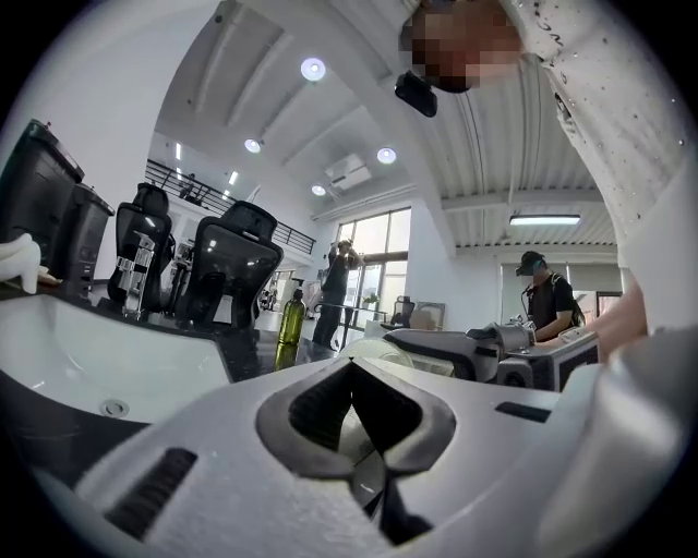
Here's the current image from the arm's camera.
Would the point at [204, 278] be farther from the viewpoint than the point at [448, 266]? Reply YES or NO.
NO
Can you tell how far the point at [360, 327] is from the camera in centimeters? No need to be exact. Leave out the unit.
507
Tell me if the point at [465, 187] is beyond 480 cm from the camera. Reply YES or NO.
NO
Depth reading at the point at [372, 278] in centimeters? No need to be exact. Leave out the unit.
532
